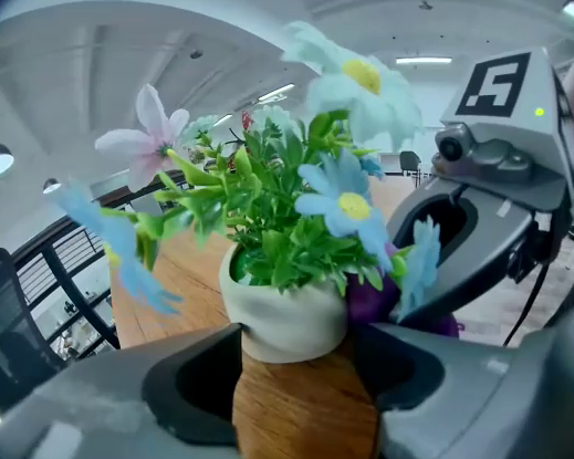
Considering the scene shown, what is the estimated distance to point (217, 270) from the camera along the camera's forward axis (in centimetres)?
25.3

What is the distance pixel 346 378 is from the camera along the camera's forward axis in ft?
0.294

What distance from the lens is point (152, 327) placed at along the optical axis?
15.5 centimetres

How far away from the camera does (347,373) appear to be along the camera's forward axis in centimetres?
9.4
